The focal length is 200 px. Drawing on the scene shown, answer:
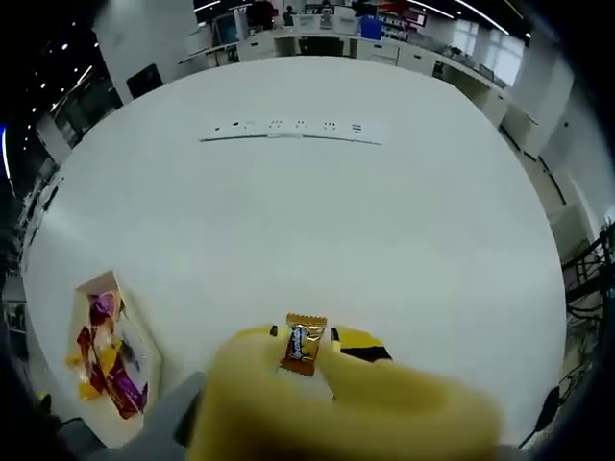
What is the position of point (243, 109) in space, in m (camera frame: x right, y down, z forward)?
(-0.120, -0.249, 0.328)

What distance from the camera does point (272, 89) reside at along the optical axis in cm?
36.9

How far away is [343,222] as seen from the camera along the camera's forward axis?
0.655 ft

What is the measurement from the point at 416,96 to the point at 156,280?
0.63 meters

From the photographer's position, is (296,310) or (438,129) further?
(438,129)

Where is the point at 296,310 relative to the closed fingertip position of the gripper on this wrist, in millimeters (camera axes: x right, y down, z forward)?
(-18, 7, 34)

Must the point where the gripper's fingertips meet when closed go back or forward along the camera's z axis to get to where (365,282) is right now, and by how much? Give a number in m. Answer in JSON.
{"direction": "forward", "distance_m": 0.043}

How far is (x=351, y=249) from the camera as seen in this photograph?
0.19 meters

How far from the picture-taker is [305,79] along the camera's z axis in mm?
397

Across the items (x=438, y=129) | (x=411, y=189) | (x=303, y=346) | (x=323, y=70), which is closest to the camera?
(x=303, y=346)

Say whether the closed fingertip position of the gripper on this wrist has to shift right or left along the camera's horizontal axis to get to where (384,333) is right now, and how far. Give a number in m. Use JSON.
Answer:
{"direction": "right", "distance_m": 0.056}

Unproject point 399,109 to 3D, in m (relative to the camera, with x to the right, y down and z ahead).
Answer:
(0.188, -0.253, 0.317)

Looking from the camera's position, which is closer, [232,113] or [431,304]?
[431,304]

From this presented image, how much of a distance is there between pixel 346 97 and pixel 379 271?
35.4 cm

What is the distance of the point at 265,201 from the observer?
0.21m

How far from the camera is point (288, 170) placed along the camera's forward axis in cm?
23.6

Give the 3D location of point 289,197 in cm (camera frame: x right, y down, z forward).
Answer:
(-1.6, -4.2, 21.6)

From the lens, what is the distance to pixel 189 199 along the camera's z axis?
0.23 meters

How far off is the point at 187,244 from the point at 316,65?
628 millimetres

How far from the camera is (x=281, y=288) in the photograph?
0.17 m

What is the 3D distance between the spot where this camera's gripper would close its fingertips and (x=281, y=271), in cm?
6.5

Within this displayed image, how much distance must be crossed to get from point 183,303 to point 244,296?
0.219ft

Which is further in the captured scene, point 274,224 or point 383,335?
point 274,224

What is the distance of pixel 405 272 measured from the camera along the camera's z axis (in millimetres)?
173

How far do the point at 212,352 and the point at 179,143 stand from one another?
0.34 m

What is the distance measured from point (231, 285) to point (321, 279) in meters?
0.08

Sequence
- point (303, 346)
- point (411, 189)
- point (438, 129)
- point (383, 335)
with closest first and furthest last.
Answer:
point (303, 346), point (383, 335), point (411, 189), point (438, 129)
